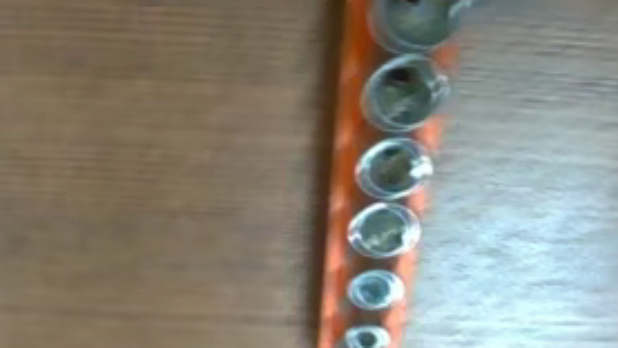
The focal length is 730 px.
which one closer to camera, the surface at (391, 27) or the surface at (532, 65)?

The surface at (391, 27)

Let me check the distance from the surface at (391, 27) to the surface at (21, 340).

115 millimeters

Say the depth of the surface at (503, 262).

157 millimeters

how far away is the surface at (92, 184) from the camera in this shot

145 millimeters

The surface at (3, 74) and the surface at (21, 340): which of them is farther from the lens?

The surface at (21, 340)

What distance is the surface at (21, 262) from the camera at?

154 millimeters

